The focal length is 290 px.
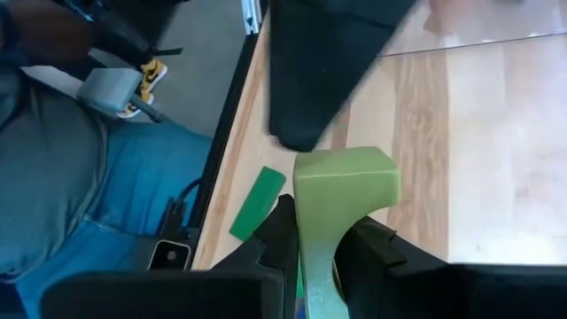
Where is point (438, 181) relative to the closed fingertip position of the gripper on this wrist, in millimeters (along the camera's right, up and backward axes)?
(114, 2, -129)

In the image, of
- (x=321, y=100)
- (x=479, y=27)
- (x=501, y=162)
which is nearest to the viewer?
(x=321, y=100)

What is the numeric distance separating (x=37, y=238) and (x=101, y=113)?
0.992 feet

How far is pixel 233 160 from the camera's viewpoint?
1.075 feet

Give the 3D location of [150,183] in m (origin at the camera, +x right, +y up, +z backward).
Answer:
(-0.296, -0.049, -0.617)

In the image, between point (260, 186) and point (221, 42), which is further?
point (221, 42)

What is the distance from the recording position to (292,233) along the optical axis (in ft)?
0.25

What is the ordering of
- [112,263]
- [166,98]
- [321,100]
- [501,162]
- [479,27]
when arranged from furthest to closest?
[166,98] > [112,263] > [479,27] > [501,162] > [321,100]

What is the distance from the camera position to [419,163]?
250 mm

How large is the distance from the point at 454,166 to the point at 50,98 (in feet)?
2.40

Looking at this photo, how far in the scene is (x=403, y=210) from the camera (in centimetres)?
24.0

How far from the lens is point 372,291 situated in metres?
0.07

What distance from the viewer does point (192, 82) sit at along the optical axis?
5.583ft

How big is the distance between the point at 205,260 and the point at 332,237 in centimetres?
24.4

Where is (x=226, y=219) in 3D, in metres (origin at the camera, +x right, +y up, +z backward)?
(-0.065, -0.061, -0.301)

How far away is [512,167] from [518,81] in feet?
0.26

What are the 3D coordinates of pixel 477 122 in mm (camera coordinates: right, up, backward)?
(161, 33, -245)

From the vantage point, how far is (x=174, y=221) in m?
0.29

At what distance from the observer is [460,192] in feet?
0.75

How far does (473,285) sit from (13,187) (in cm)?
70.2

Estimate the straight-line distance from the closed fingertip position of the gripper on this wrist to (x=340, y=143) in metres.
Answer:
0.18

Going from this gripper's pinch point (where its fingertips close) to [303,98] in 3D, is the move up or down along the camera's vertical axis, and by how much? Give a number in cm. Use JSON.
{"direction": "up", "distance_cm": 3.5}

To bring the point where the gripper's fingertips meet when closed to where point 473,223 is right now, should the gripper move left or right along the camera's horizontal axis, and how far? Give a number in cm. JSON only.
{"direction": "right", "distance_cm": 12.9}

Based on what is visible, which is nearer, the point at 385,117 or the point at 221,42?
the point at 385,117

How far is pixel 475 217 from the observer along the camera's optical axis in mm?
219

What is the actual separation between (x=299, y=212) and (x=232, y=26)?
1.95 m

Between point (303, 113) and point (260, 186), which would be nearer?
point (303, 113)
